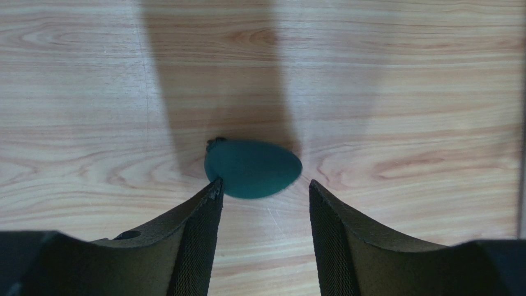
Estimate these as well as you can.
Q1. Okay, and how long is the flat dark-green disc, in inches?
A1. 2.1 inches

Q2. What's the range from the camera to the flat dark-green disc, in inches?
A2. 5.6 inches

